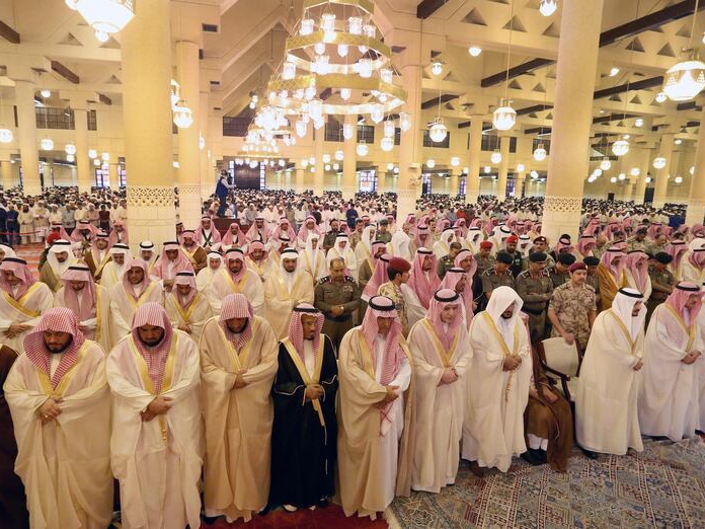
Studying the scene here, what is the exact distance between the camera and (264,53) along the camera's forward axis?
20.8m

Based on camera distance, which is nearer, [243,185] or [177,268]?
[177,268]

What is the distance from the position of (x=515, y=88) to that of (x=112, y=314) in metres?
18.7

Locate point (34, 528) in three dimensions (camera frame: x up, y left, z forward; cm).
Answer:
(-152, 184, 255)

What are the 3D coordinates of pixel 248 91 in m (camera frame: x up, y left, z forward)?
(10.46, 6.31, 27.24)

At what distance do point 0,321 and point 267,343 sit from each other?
8.60 ft

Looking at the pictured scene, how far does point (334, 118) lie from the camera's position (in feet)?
88.8

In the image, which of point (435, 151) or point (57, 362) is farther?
point (435, 151)

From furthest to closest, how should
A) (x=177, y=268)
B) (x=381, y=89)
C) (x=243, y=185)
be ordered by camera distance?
1. (x=243, y=185)
2. (x=381, y=89)
3. (x=177, y=268)

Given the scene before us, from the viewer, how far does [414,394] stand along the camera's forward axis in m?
3.30

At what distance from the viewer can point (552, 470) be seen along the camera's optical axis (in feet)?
12.2

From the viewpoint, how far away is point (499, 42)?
12.4 m

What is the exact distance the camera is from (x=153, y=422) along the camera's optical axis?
8.83ft

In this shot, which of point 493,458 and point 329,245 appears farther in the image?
point 329,245

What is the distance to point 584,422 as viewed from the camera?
3974mm

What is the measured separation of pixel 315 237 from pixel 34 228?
11.0 metres

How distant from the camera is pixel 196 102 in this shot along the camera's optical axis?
11.2m

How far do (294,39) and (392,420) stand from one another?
17.9ft

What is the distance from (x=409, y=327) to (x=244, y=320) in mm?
2629

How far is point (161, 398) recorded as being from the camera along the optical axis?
2640mm

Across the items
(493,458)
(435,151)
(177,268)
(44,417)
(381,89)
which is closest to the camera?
(44,417)

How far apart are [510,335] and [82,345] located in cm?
305

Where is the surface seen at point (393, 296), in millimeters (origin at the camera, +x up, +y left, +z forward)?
(-307, -389, 4373)
